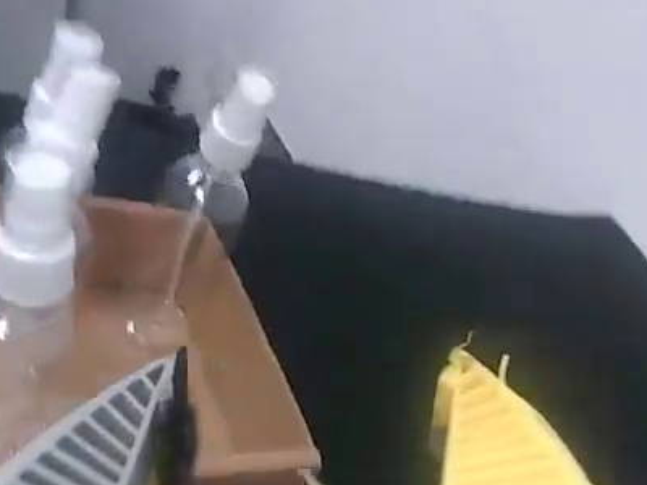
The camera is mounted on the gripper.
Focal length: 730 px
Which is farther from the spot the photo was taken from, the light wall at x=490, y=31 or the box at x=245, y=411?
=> The light wall, by depth.
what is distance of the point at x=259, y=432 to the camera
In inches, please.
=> That's 12.6 in.
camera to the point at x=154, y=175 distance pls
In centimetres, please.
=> Roughly 49.5 cm from the viewpoint.
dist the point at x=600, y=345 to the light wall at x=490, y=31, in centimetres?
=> Approximately 36.0 cm.
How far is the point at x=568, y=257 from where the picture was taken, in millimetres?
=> The depth is 672 mm.
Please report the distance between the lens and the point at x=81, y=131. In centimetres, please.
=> It's 24.5 cm away.
